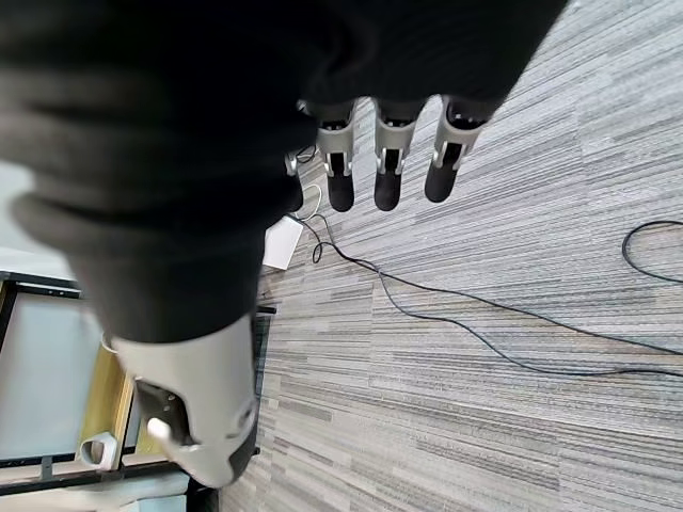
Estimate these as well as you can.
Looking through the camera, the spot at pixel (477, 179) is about 76cm away.
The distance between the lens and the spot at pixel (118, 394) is 110cm.
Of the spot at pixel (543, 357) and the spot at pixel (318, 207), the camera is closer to the spot at pixel (543, 357).
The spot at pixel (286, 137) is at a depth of 5cm.
